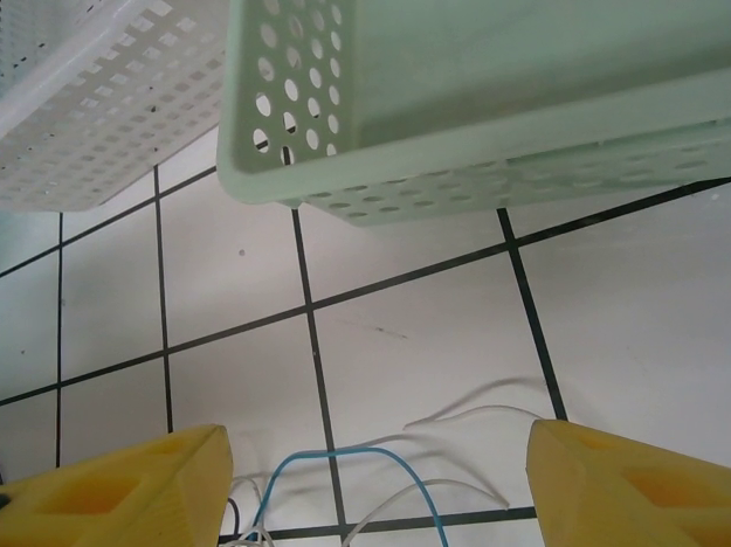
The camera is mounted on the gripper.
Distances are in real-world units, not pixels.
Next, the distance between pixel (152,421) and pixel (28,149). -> 154 mm
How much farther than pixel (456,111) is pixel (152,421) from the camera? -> 50 mm
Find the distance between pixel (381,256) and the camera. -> 214 mm
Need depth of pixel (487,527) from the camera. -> 173 mm
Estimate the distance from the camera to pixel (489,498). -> 174 mm
